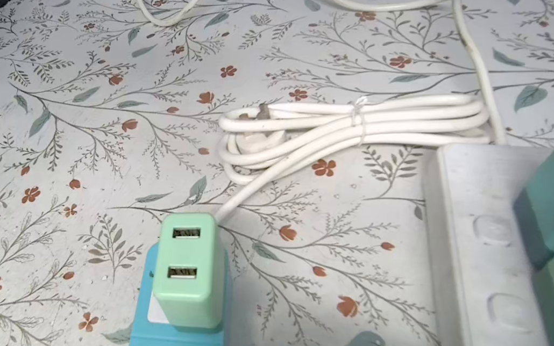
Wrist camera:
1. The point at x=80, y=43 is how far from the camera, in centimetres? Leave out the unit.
41
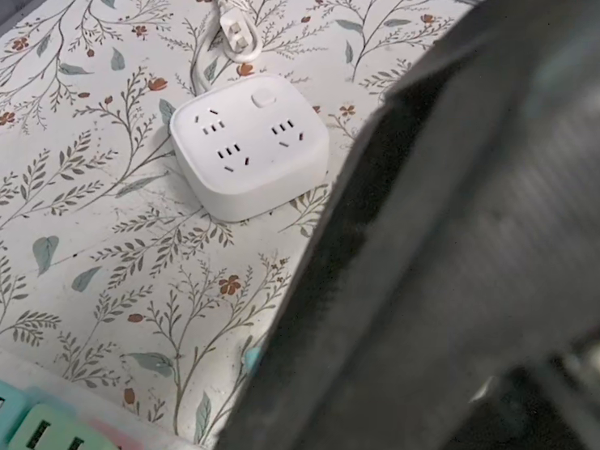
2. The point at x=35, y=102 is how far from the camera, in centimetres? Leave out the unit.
46
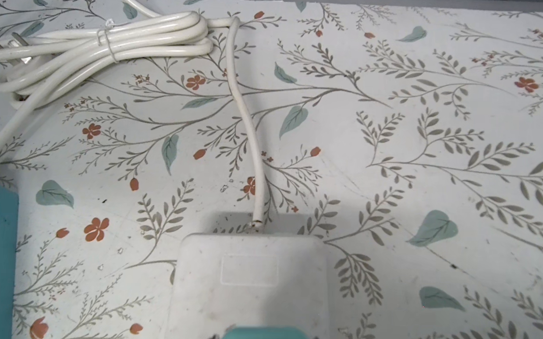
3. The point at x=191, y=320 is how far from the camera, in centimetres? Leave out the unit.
14
